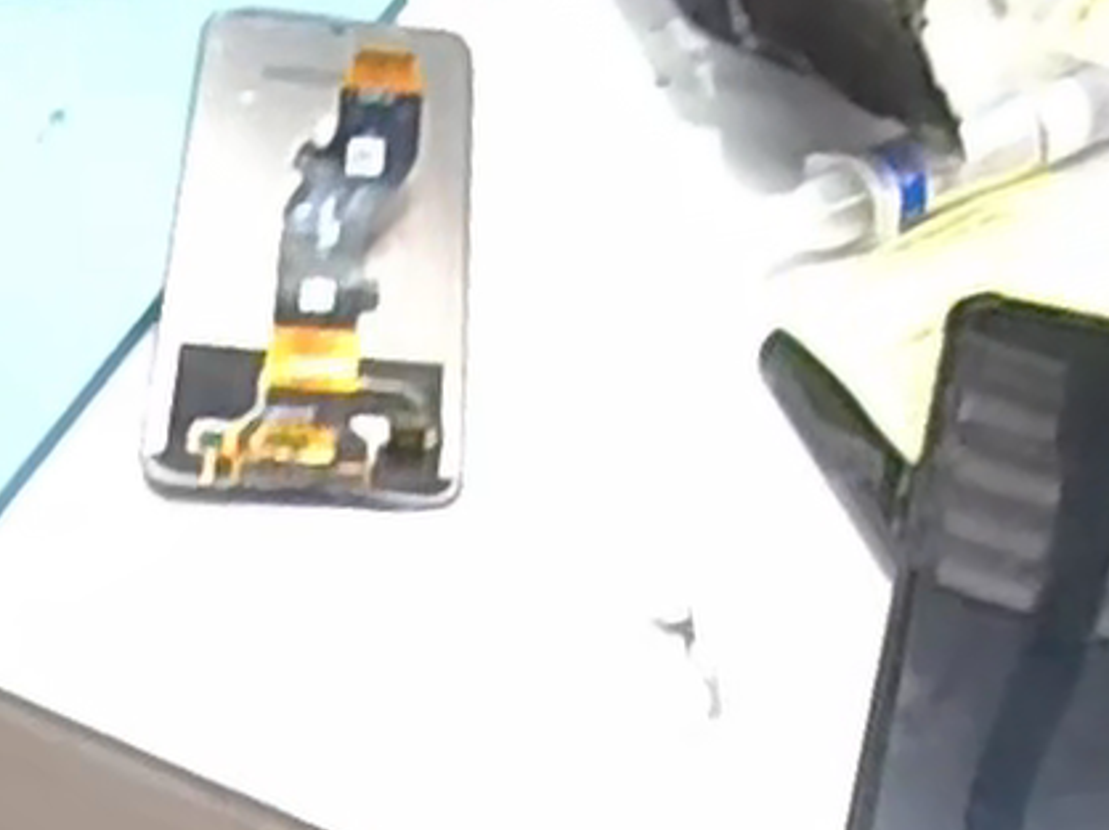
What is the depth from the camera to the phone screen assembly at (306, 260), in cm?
51.1
